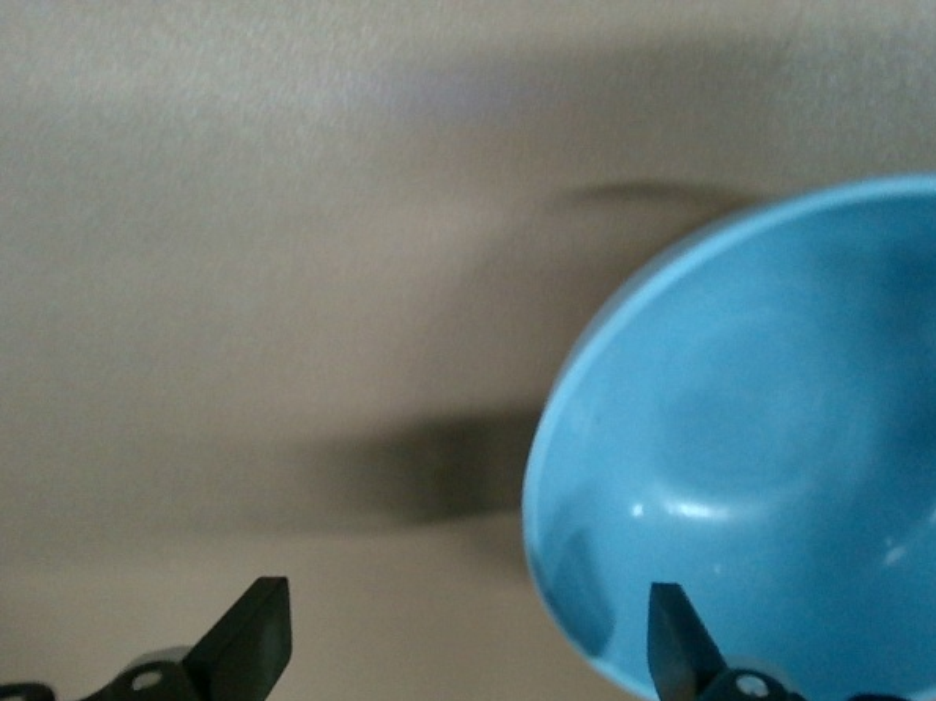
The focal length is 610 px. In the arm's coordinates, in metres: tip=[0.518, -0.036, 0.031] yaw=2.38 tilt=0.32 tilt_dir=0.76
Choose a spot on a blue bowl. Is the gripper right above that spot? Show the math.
Blue bowl: at (771, 436)
Going straight down, the gripper lands at: (478, 526)
Gap right in the picture: about 0.088 m
Gap up in the picture: about 0.035 m
Picture right, in the arm's axes = (cos(yaw), sin(yaw)) = (cos(2.38), sin(2.38)) = (-0.724, 0.690)
Picture up, in the arm's axes = (-sin(yaw), cos(yaw)) = (-0.690, -0.724)
Move = gap right * picture right + gap up * picture up = 0.088 * (-0.724, 0.690) + 0.035 * (-0.690, -0.724) = (-0.088, 0.035) m
Goal = tip + move = (0.518, -0.036) + (-0.088, 0.035) = (0.430, -0.001) m
Length of the move = sqrt((-0.088)^2 + 0.035^2) = 0.095 m
Lined up (within 0.02 m)? 0.095 >= 0.02, so no
